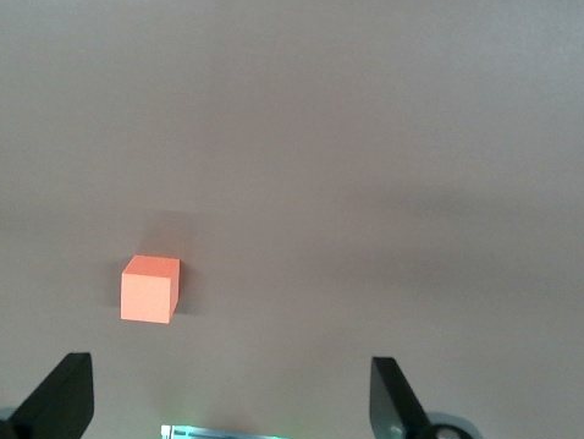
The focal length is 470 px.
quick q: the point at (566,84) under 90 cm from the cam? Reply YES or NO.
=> YES
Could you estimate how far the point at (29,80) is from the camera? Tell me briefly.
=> Its depth is about 54.0 cm.
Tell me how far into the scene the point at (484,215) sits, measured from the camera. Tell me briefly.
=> 62.5 cm.
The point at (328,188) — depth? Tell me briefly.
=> Estimated at 60.3 cm.
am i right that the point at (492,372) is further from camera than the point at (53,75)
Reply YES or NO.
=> YES
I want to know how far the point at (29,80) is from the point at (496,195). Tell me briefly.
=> They're about 59.6 cm apart.
